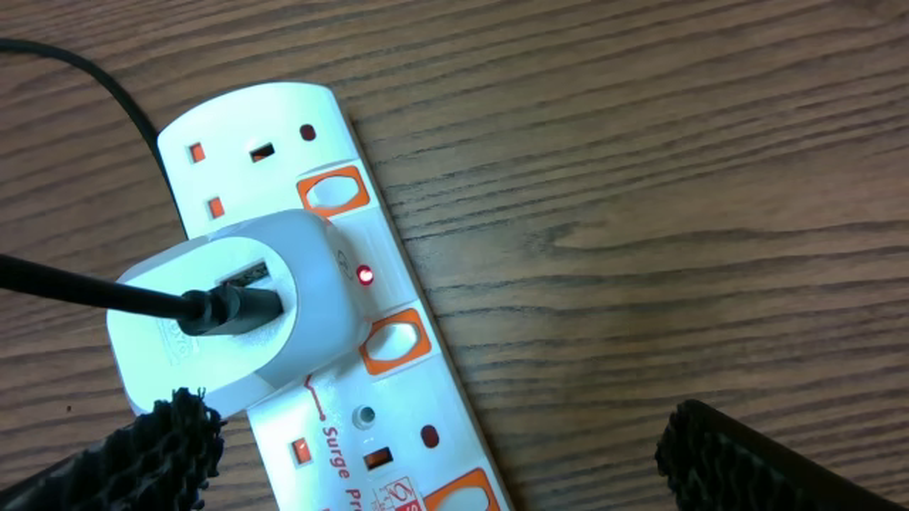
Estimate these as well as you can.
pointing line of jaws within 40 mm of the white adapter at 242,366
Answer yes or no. no
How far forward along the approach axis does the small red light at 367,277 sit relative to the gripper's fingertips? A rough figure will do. about 6 cm
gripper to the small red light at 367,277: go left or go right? left
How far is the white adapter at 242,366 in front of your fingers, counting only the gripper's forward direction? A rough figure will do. about 2 cm
